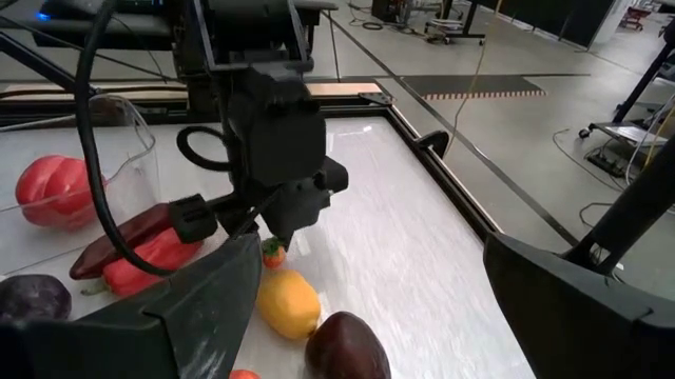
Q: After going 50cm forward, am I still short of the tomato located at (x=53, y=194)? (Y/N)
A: N
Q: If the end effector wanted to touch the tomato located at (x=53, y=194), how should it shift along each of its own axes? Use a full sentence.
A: In the end effector's own frame, reaching the tomato located at (x=53, y=194) takes a move of 12.9in left, 3.0in down and 9.8in forward.
